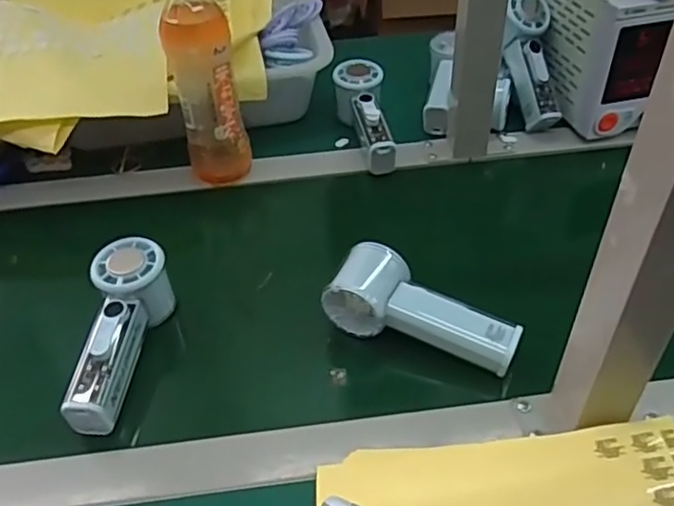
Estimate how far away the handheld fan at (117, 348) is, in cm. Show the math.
Edge pixels: (142, 236), (100, 435)
Physical size ≈ 15.8 cm
Apparent size = √((142 − 100)² + (435 − 236)²) = 203 px
Focal length ≈ 620 px
Depth = focal length × physical size / apparent size = 620 × 15.8 / 203 = 48.3 cm
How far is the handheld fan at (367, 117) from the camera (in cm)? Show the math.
Edge pixels: (354, 58), (374, 174)
Physical size ≈ 13.2 cm
Apparent size = √((374 − 354)² + (174 − 58)²) = 118 px
Depth = focal length × physical size / apparent size = 620 × 13.2 / 118 = 69.4 cm
